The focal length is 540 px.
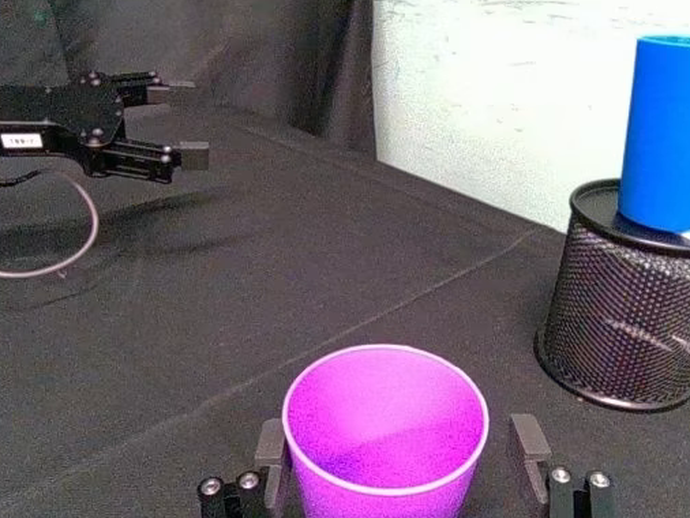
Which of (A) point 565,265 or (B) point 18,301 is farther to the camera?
(B) point 18,301

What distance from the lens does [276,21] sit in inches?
33.26

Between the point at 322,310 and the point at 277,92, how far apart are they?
0.620m

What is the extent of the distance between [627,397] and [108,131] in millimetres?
340

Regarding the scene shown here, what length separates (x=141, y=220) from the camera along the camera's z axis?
0.483 m

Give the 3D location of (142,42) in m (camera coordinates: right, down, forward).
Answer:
(-0.291, -0.311, 0.776)

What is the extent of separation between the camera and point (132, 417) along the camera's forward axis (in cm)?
27.5

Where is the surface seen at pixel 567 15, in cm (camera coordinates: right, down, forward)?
(28.4, -31.1, 67.1)

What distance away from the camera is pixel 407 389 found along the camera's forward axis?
202mm

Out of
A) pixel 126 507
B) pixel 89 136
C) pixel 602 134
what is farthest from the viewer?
pixel 602 134

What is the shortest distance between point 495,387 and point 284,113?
28.12 inches

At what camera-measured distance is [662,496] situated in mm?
230

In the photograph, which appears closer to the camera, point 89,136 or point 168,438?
point 168,438

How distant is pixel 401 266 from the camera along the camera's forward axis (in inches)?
16.15

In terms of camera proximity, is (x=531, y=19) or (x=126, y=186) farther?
(x=531, y=19)

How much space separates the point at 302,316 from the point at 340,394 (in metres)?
0.154

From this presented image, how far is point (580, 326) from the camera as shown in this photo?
0.903ft

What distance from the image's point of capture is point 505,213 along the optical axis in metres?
0.497

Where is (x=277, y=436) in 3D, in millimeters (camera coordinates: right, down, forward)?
(-19, 50, 152)

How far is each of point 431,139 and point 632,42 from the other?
37.1cm

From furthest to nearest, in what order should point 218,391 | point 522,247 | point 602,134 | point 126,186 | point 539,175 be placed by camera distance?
point 539,175
point 602,134
point 126,186
point 522,247
point 218,391

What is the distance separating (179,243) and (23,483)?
0.760 ft

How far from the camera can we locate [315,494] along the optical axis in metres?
0.147
